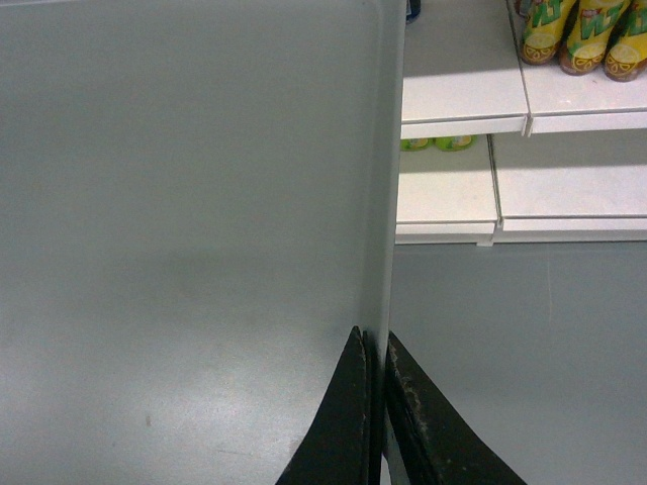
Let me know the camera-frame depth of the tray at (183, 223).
About 5.1 in.
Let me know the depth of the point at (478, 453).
About 2.5 in.
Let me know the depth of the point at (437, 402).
About 2.9 in.
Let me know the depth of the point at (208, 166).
About 5.4 in.
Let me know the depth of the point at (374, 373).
About 3.5 in.
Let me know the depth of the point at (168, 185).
About 5.4 in.
